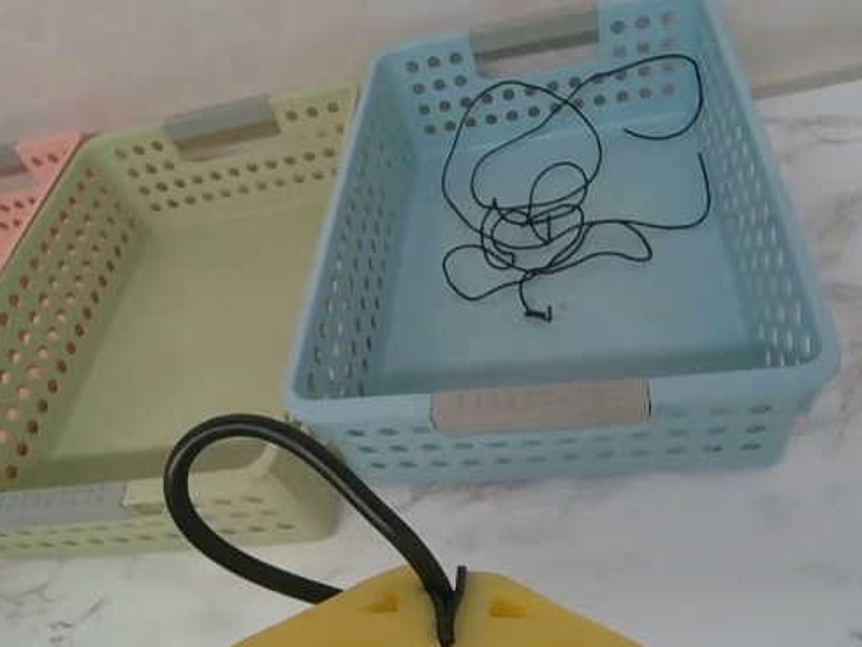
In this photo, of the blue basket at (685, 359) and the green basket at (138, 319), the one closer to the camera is the blue basket.
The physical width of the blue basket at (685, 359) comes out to 21 cm.
